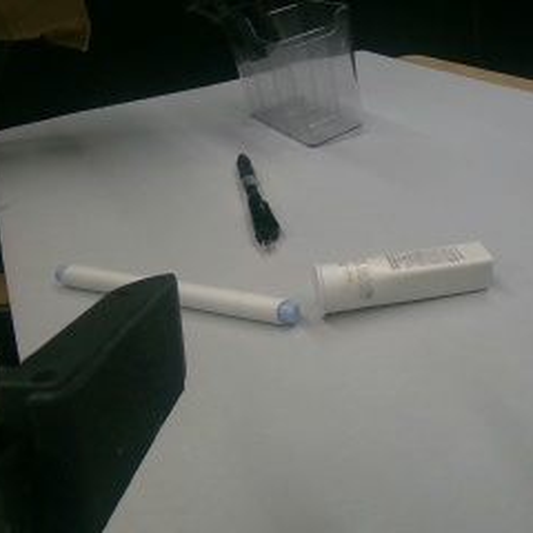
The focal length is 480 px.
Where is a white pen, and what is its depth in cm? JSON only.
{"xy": [216, 300], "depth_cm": 24.2}
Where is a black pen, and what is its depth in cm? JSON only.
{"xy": [263, 216], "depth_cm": 31.0}
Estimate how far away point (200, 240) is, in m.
0.307
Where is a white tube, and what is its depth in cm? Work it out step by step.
Pixel: (420, 274)
Opposite edges: (319, 289), (492, 263)
Apparent size = sqrt((492 - 319)**2 + (289 - 263)**2) = 175 px
True size ~ 8.8 cm
Distance = focal length * true size / apparent size = 480 * 8.8 / 175 = 24.1 cm
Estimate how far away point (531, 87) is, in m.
0.588
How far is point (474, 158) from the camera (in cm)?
38.5
